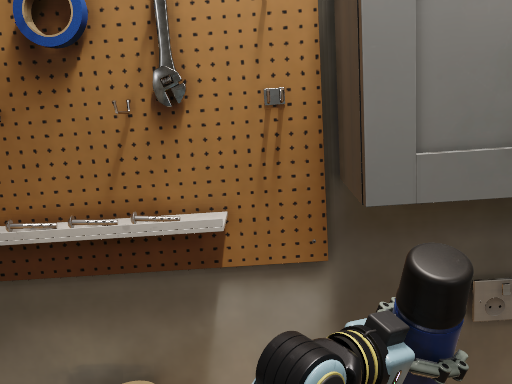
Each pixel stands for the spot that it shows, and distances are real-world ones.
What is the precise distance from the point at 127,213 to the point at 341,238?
0.40 metres

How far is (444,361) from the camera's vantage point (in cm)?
54.0

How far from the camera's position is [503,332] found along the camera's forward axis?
0.95 m

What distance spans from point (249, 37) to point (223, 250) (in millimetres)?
382

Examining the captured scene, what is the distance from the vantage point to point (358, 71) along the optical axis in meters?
0.66

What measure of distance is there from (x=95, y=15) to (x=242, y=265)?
0.51 metres

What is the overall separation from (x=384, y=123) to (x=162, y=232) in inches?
15.30

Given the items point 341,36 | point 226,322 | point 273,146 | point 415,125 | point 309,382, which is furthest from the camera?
point 226,322

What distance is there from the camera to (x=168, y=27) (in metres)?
0.80

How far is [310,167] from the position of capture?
2.840 feet

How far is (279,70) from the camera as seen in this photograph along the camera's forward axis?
83.0cm

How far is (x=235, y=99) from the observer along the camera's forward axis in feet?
2.76

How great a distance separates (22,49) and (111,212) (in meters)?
0.32

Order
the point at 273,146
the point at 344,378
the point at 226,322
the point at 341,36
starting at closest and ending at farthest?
the point at 344,378 → the point at 341,36 → the point at 273,146 → the point at 226,322

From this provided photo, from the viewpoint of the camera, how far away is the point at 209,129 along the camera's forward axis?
2.799ft

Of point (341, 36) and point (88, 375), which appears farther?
point (88, 375)

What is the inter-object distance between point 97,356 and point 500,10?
36.22 inches

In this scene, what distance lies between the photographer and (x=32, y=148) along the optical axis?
0.86 m

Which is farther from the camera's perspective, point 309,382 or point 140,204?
point 140,204

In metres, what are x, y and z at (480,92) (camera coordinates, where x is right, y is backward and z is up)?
(0.300, -0.649, 0.133)

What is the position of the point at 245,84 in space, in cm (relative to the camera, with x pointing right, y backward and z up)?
(-1.8, -83.5, 18.5)

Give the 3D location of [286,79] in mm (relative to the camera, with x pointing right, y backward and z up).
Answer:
(52, -833, 193)
